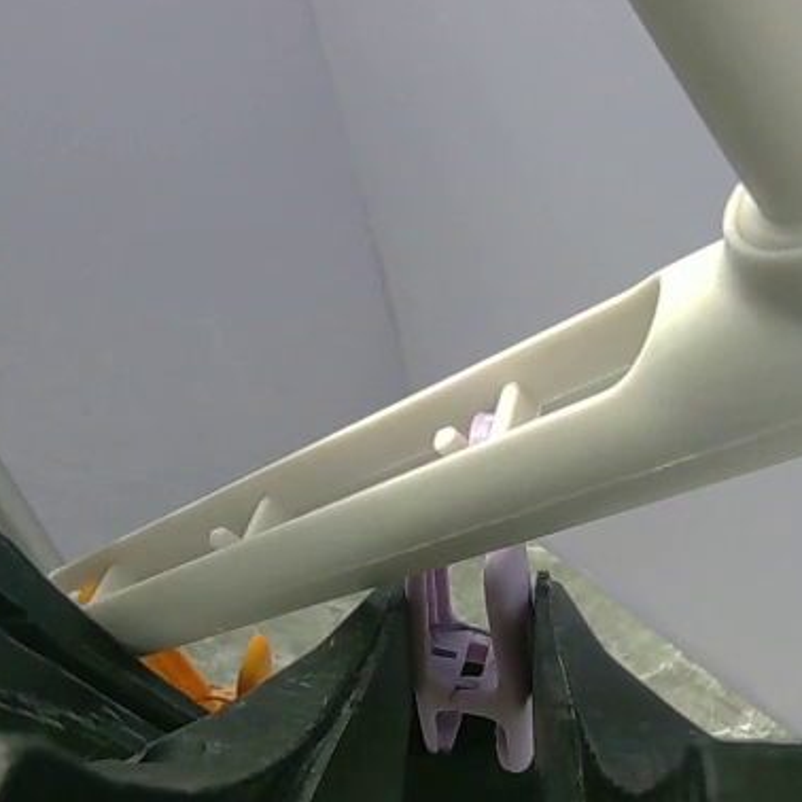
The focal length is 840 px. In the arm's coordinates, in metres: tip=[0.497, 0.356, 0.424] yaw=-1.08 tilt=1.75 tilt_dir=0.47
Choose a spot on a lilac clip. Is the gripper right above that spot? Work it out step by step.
Lilac clip: pixel (476, 660)
Going straight down, the gripper lands at: (472, 599)
Error right in the picture: about 0.002 m
Error up in the picture: about -0.013 m
Picture right, in the arm's axes = (cos(yaw), sin(yaw)) = (cos(-1.08), sin(-1.08)) = (0.471, -0.882)
Picture up, in the arm's axes = (-sin(yaw), cos(yaw)) = (0.882, 0.471)
Move = error right * picture right + error up * picture up = 0.002 * (0.471, -0.882) + (-0.013) * (0.882, 0.471) = (-0.011, -0.008) m
New position = tip + move = (0.497, 0.356) + (-0.011, -0.008) = (0.486, 0.348) m
Length of the move = sqrt((-0.011)^2 + (-0.008)^2) = 0.014 m
Lined up (within 0.02 m)? 0.014 < 0.02, so yes
